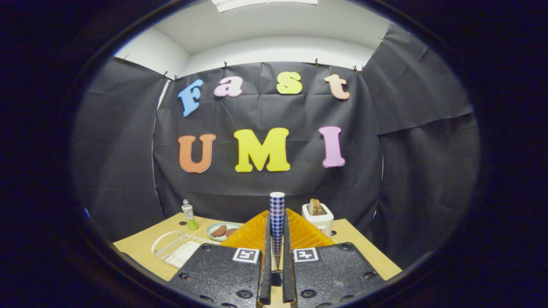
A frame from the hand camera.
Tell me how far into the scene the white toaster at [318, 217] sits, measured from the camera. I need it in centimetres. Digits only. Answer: 51.3
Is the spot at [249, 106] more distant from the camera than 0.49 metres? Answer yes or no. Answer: Yes.
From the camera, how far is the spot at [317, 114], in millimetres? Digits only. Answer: 881
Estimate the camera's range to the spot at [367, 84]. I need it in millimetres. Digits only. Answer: 815
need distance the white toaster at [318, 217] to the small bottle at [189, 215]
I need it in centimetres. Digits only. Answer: 64.6
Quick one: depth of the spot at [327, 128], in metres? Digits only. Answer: 0.877
